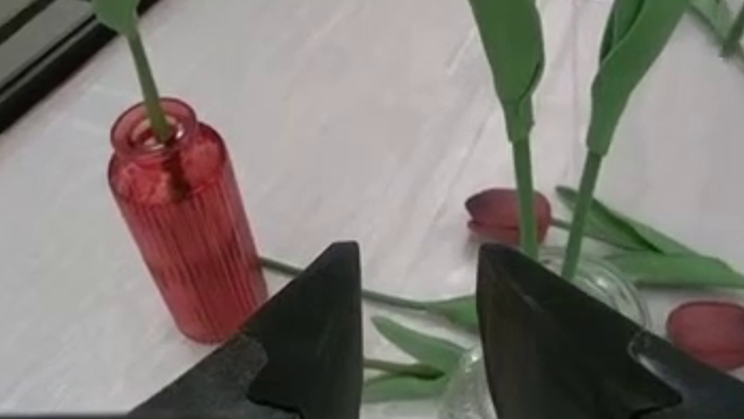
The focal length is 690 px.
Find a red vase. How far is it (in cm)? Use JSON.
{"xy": [171, 179], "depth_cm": 28.2}
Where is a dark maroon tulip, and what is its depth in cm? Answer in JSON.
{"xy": [719, 332], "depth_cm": 31.5}
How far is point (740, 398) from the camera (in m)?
0.06
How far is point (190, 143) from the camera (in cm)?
28.4
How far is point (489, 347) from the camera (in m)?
0.10
